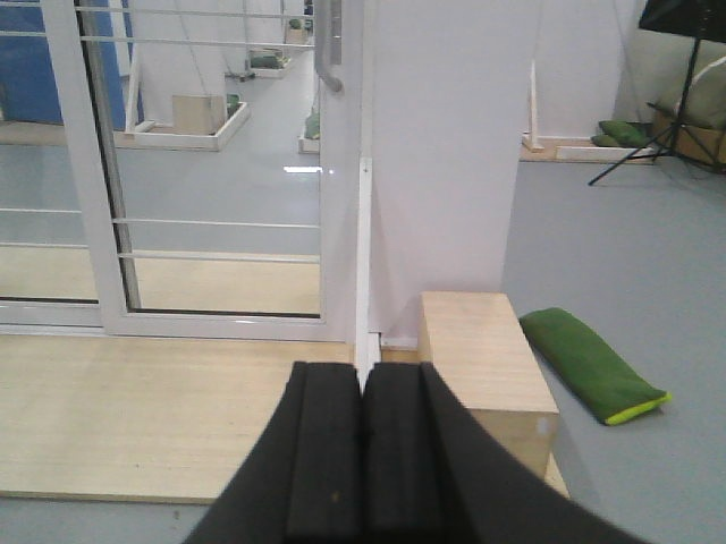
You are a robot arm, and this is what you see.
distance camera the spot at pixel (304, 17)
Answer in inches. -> 51.8 in
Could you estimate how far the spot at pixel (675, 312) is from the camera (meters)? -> 1.904 m
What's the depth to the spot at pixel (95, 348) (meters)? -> 1.634 m
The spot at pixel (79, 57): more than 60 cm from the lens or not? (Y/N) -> Y
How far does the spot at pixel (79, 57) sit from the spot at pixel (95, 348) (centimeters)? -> 80.2 cm
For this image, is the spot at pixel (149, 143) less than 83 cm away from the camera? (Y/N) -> N
